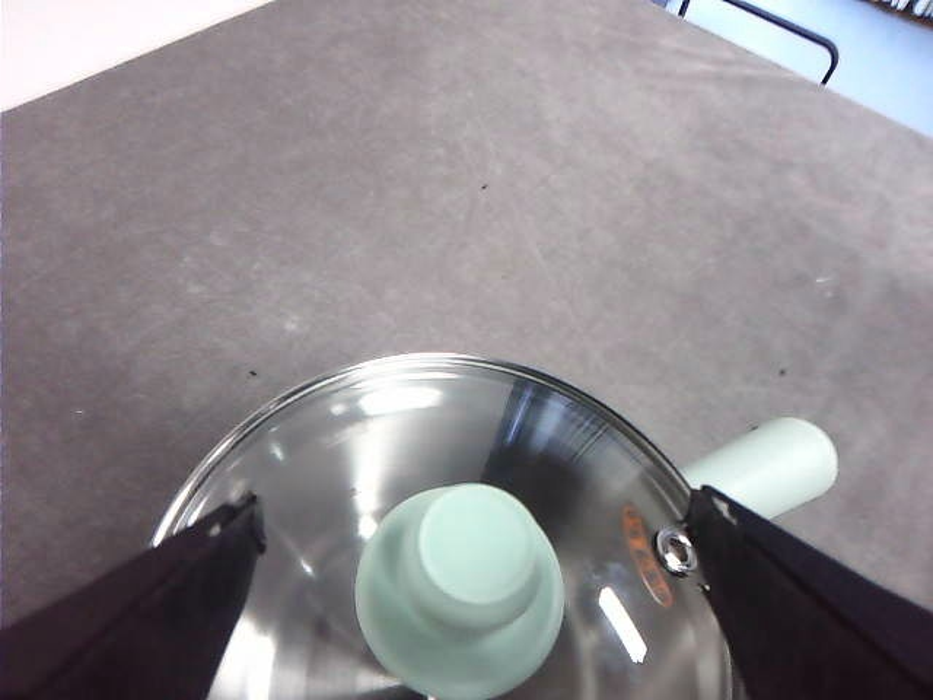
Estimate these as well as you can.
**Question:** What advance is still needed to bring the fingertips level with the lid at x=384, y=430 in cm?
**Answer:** 6.9 centimetres

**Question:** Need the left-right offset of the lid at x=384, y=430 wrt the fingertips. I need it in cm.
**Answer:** left by 2.8 centimetres

